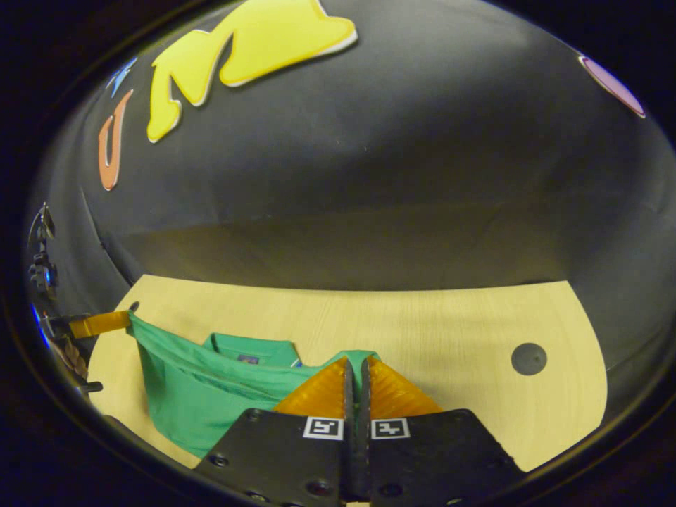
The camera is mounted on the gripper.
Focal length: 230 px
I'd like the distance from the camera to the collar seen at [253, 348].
277 mm, roughly.
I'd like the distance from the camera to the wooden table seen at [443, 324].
256 mm, roughly.
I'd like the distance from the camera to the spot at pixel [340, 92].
137 mm, roughly.
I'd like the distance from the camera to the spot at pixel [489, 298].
267 mm, roughly.
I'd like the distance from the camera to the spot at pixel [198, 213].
267 mm, roughly.
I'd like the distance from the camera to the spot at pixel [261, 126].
171 mm, roughly.
